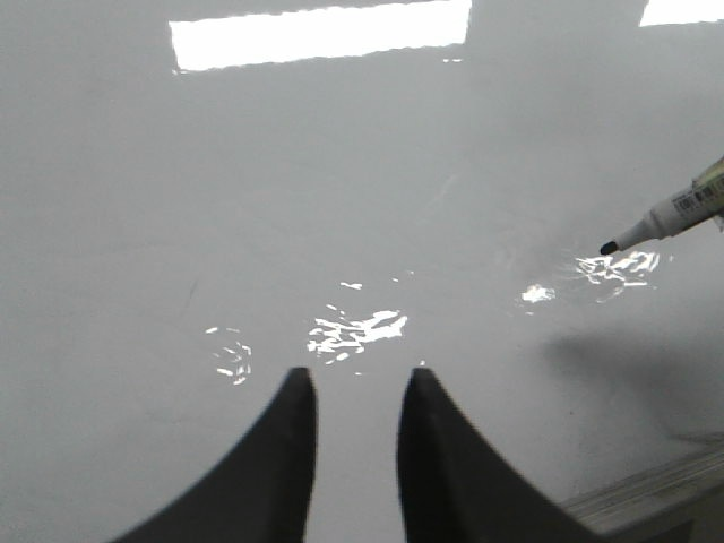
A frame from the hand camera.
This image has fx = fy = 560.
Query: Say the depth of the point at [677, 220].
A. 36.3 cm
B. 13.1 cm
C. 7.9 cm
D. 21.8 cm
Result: D
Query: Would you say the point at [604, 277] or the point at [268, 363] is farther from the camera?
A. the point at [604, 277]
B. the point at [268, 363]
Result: A
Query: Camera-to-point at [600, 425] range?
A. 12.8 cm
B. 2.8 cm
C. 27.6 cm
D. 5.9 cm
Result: C
